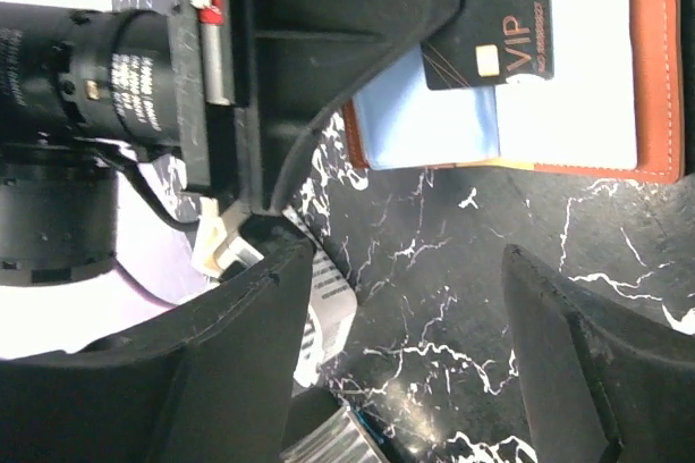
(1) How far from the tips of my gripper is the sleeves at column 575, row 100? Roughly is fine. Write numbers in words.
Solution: nine centimetres
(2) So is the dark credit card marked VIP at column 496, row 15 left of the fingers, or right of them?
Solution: right
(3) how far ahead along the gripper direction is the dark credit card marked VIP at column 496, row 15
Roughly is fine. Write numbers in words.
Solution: nine centimetres
